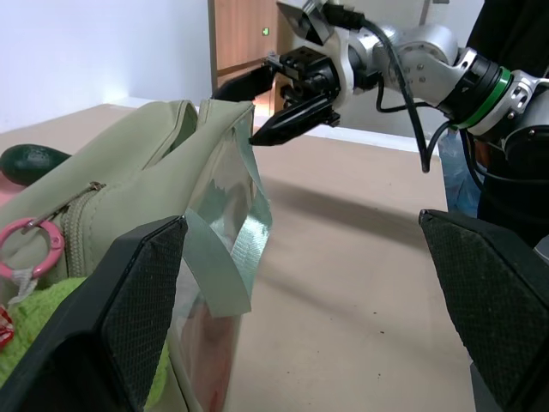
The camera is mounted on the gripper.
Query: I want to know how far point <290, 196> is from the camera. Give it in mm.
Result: about 451 millimetres
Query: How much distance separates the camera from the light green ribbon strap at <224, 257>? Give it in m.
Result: about 0.156 metres
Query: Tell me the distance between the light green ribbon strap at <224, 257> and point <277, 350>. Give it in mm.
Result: about 128 millimetres
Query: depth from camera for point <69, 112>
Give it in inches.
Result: about 31.1 inches
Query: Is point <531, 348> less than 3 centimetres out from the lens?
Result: no
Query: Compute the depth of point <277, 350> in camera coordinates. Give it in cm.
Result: about 25.0 centimetres
